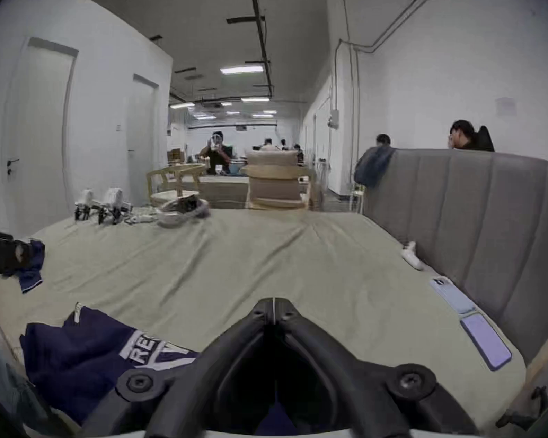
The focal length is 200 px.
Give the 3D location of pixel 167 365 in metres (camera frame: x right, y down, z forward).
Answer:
(-0.149, 0.207, 0.199)

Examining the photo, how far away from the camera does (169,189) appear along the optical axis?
193.1 cm

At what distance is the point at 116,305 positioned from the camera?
31.9 centimetres

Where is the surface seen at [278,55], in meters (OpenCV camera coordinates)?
(0.174, -6.391, 5.956)

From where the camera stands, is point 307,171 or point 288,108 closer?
point 307,171

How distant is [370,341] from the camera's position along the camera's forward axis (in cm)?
28.4

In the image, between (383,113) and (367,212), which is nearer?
(367,212)

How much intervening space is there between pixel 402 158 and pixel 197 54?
28.871 feet

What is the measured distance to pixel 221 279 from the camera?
0.468 metres

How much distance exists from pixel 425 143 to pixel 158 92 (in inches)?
175.70

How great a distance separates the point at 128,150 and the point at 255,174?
2.482 meters

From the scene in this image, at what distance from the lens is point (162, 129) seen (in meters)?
3.249

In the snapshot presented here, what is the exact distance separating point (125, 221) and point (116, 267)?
0.518m

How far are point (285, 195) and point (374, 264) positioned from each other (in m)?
1.036

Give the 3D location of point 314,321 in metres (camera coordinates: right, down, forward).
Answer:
(0.079, 0.200, 0.345)

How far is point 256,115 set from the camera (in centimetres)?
735.8

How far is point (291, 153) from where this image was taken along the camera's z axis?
1.310 metres

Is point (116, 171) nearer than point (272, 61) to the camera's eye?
Yes

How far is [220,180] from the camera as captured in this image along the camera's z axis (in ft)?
7.599

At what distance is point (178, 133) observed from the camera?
24.563 ft

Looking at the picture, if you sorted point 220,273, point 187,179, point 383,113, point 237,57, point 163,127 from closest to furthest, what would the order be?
point 220,273, point 187,179, point 383,113, point 163,127, point 237,57

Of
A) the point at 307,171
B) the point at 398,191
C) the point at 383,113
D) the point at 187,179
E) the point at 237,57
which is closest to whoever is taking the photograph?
the point at 398,191

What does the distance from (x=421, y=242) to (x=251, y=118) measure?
814.9 cm
